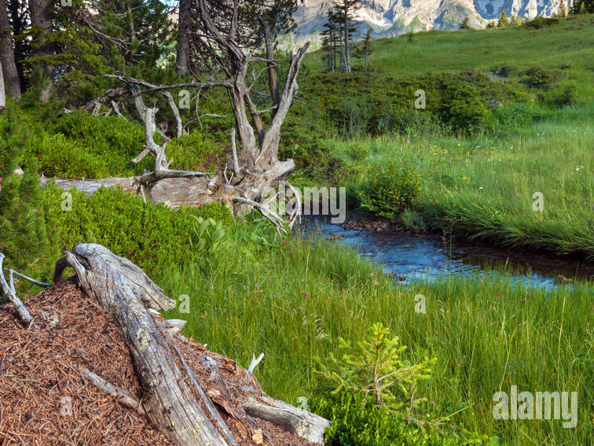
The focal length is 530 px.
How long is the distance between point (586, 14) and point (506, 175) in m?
56.3

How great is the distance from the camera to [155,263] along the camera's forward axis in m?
6.86

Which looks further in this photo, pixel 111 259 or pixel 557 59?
pixel 557 59

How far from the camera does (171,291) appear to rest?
5.93m

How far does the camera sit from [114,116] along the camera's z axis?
12.4 metres

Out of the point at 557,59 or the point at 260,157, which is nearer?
the point at 260,157

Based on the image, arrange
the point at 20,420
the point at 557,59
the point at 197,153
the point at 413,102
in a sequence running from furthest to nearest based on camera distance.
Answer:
the point at 557,59
the point at 413,102
the point at 197,153
the point at 20,420

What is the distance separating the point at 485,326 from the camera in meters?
4.83

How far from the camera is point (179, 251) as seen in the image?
276 inches

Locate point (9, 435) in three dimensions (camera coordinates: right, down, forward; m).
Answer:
(-1.19, 0.88, 2.16)

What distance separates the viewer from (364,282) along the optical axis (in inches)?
264

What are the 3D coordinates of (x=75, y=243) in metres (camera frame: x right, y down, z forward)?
(-2.68, 0.25, 6.41)

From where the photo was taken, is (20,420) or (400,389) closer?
(20,420)

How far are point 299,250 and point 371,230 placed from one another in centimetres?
419

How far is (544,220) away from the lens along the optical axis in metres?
10.0

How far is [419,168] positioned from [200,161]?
6.23m

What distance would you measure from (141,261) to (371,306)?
309cm

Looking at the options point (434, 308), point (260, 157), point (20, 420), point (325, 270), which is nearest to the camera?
point (20, 420)

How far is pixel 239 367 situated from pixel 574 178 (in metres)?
11.1

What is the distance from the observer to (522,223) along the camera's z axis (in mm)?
10178

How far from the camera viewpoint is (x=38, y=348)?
2.54 m

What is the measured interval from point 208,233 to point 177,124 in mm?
6414

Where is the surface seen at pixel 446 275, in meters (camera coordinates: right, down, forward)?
(2.26, 0.80, 7.89)
